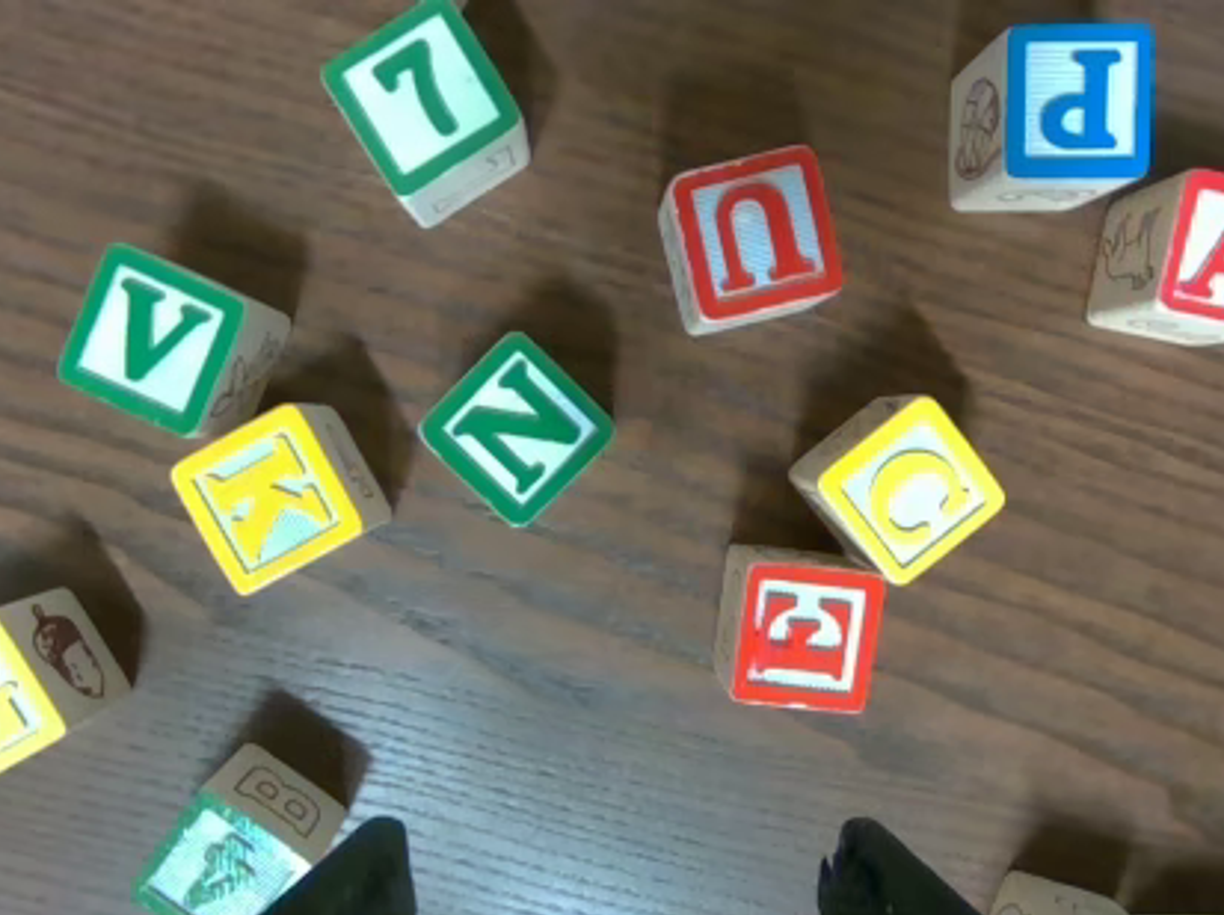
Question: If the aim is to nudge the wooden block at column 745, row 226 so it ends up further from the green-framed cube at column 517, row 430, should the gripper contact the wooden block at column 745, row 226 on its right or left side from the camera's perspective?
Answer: left

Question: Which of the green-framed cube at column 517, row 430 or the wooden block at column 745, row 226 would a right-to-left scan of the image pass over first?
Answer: the wooden block

